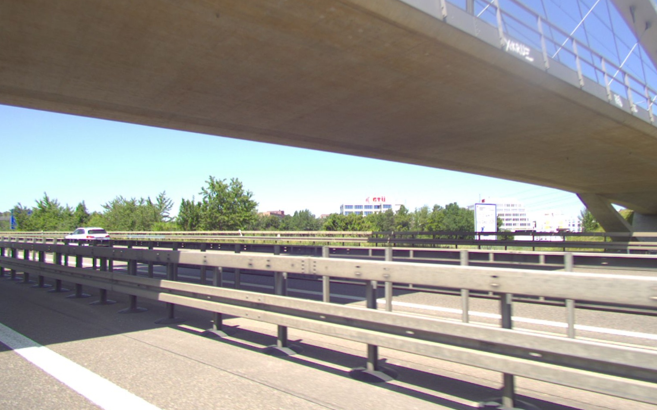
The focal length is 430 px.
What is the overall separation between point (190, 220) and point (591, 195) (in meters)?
38.5

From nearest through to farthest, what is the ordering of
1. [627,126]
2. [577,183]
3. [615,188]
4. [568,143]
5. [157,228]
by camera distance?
[627,126]
[568,143]
[577,183]
[615,188]
[157,228]

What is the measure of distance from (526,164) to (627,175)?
10.0 meters

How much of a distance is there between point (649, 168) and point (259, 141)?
24.8 meters

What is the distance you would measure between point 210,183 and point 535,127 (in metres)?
31.2

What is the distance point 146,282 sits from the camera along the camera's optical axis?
1273 centimetres

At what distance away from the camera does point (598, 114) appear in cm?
1544

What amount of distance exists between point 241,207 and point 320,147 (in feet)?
76.7

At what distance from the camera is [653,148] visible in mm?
21277

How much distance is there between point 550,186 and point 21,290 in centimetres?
3600

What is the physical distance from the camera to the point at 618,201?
42.7 meters

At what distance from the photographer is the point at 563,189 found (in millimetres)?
36971

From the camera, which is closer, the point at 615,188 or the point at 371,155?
the point at 371,155

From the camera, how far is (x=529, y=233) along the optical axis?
21.3 metres

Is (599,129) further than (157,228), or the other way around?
(157,228)

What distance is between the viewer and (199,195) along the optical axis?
141 ft

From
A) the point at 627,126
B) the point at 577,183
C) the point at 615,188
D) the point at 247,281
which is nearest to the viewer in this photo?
the point at 247,281

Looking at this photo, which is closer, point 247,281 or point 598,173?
point 247,281

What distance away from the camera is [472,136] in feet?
62.2

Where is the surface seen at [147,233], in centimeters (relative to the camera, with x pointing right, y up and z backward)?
(-2218, -342, -5237)

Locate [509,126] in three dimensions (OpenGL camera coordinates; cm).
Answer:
(709, 300, -1716)

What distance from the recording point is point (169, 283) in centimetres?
1224

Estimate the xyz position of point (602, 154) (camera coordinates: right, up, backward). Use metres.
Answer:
(14.57, 2.58, -23.33)
